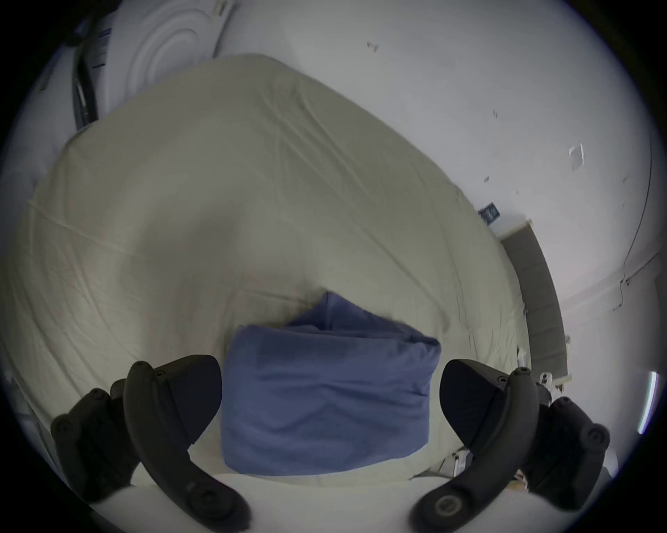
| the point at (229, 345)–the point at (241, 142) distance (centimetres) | 29.5 |
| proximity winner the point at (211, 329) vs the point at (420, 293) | point at (211, 329) |
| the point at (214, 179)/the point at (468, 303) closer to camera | point at (214, 179) |
